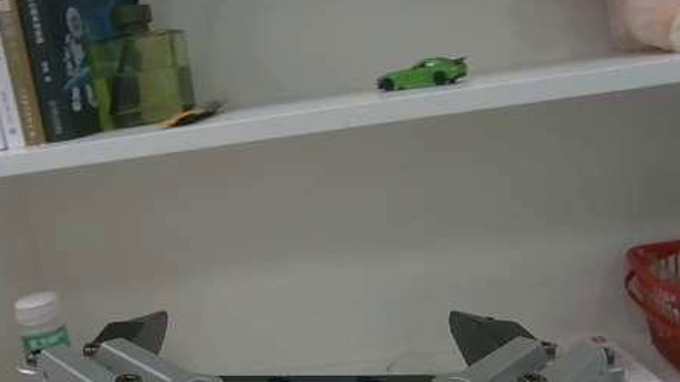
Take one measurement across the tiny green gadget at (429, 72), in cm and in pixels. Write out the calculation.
Real size ≈ 8.1 cm
Edge pixels: (377, 79), (467, 67)
Size in pixels = √((467 − 377)² + (79 − 67)²) = 91 px
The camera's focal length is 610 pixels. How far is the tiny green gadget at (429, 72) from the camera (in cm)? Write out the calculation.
Distance from the camera = focal length × real size ÷ size in pixels = 610 × 8.1 ÷ 91 = 54.3 cm
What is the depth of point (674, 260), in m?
0.714
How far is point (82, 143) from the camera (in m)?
0.500
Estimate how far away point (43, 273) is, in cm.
78.0
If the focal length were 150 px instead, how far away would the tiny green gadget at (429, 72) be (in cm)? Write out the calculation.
Distance from the camera = focal length × real size ÷ size in pixels = 150 × 8.1 ÷ 91 = 13.4 cm
